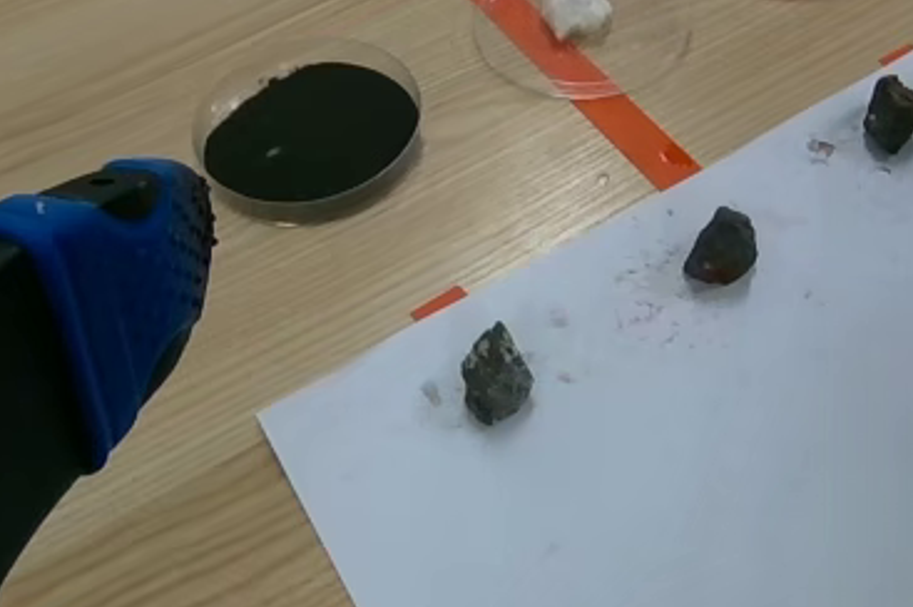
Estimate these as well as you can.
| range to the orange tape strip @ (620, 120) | 15.1 inches |
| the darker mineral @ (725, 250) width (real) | 0.8 inches |
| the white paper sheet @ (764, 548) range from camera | 10.9 inches |
